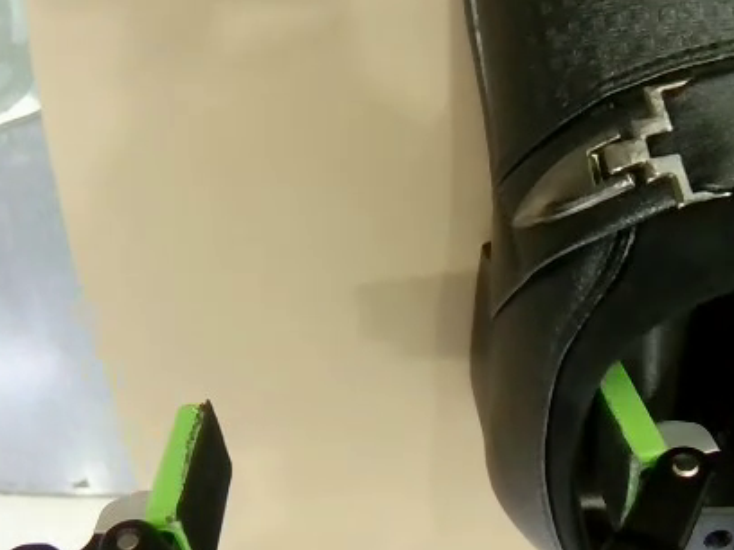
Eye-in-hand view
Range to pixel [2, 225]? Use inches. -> It's about 42.9 in away.
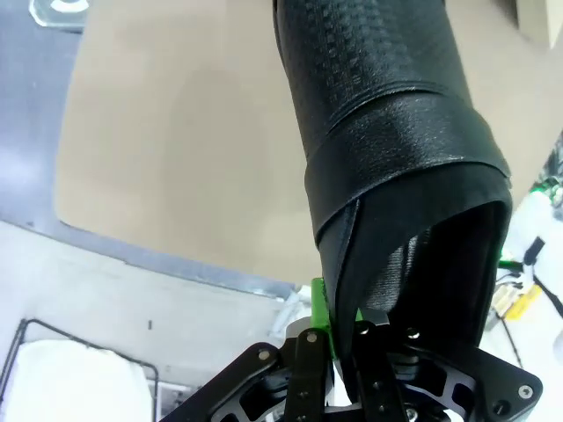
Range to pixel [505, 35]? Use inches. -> It's about 10.3 in away.
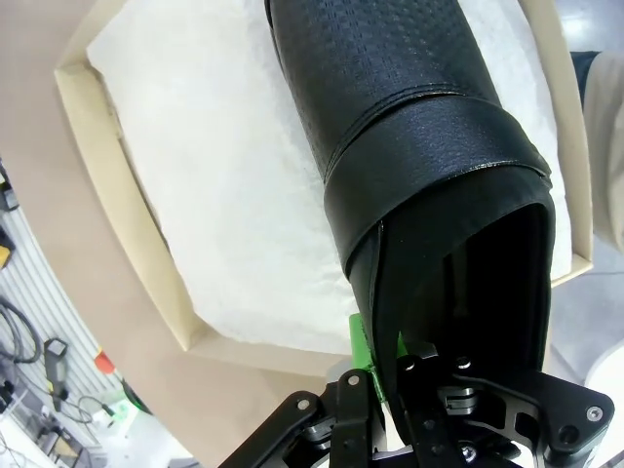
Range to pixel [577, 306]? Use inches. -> It's about 53.2 in away.
